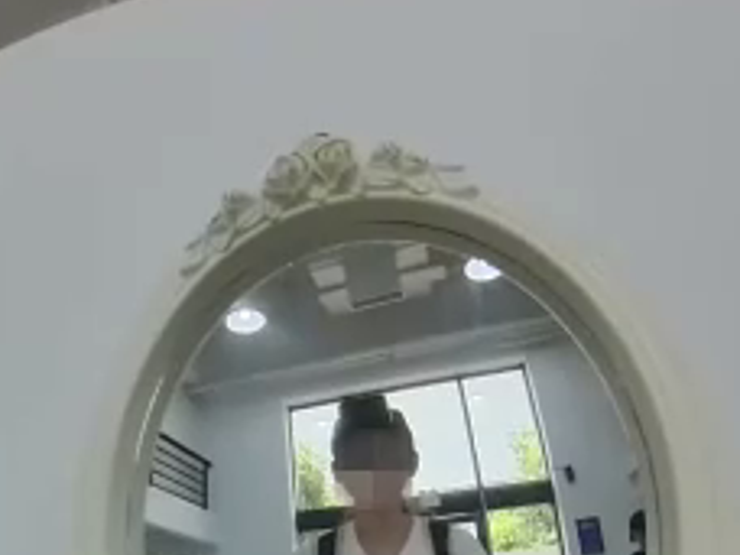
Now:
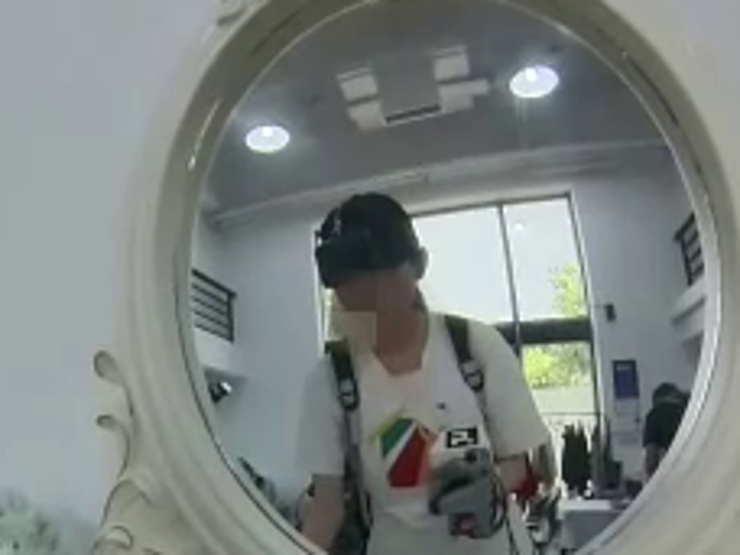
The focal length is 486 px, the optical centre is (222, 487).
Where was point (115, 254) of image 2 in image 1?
[72, 491]
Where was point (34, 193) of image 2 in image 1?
[4, 410]
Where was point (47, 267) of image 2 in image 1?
[8, 489]
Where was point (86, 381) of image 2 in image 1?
out of view
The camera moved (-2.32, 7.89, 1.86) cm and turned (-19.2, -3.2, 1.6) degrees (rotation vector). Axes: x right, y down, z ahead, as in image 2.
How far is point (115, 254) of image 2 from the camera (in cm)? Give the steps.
In image 1: (72, 491)
Lens distortion: too large to triangulate
Estimated depth ≈ 46.1 cm
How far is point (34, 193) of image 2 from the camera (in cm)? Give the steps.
In image 1: (4, 410)
Lens distortion: too large to triangulate
Estimated depth ≈ 53.6 cm
